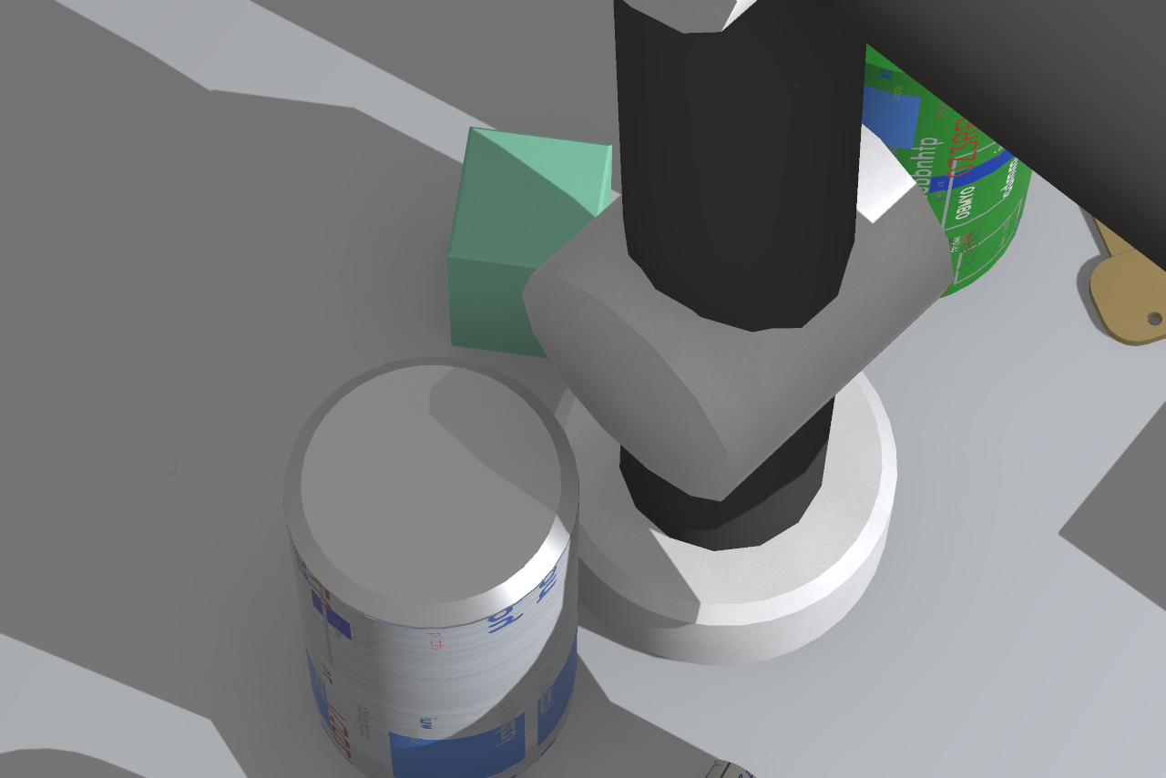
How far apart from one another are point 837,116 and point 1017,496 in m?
0.24

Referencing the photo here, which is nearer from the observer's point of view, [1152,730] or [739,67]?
[739,67]

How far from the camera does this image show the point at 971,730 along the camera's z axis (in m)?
1.01

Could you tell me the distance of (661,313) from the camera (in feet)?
2.88

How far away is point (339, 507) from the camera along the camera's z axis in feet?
2.95

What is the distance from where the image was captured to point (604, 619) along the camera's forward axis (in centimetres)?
101.2

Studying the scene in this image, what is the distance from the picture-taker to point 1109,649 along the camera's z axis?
40.06 inches

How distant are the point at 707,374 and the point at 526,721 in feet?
0.42

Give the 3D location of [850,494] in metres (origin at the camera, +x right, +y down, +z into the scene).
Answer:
(0.066, 0.026, 0.997)

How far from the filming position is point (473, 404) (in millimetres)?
910

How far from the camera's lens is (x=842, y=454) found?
3.285ft

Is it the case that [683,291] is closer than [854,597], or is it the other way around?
[683,291]

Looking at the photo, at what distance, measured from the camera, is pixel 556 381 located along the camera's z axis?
104.8 centimetres

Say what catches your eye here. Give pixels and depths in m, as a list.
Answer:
- block (516, 228): 1.007 m

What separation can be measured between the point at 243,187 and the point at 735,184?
27.5 cm

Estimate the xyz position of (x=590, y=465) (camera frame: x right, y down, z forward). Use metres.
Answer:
(0.002, 0.019, 0.999)

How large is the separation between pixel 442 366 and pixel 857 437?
0.14m

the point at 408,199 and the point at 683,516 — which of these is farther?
the point at 408,199
